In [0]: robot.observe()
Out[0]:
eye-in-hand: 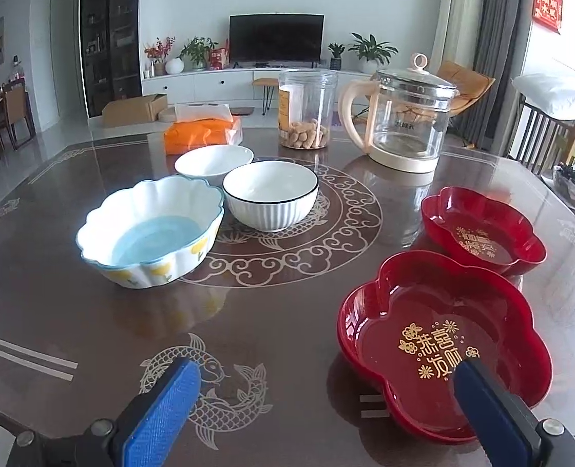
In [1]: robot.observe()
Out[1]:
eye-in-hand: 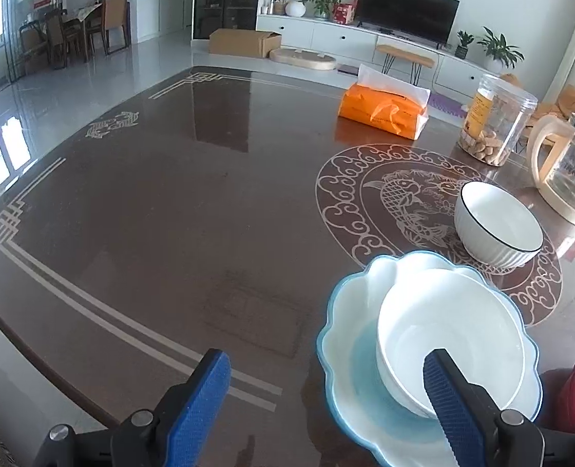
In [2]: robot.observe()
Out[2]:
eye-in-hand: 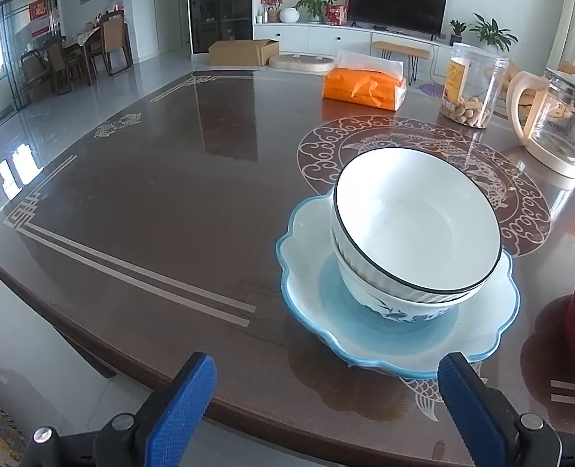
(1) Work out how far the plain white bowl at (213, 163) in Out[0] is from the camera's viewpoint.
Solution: It's about 0.470 m away.
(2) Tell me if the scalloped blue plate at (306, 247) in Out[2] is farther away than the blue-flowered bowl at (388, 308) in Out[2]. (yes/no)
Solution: yes
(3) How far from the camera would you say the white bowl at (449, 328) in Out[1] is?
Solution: Approximately 0.191 m.
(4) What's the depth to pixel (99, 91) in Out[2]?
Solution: It's about 2.961 m away.
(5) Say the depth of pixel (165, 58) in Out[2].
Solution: Roughly 3.654 m.
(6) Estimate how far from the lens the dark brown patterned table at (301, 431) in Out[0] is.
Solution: It's about 0.193 m away.
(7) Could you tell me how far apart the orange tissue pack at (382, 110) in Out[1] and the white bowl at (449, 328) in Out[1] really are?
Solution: The distance is about 0.417 m.
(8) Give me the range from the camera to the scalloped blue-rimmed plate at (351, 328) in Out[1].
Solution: Estimated at 0.217 m.
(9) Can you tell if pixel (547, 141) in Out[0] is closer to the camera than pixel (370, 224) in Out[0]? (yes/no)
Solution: no
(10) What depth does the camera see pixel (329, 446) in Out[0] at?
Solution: It's roughly 0.183 m from the lens.
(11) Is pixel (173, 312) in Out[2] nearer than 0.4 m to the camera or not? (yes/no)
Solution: yes
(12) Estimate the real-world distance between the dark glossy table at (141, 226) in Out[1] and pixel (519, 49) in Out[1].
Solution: That's roughly 3.120 m.
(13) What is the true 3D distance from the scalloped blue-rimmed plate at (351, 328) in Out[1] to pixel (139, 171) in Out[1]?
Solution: approx 0.336 m
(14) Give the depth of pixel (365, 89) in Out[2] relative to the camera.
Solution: I'd estimate 0.528 m.
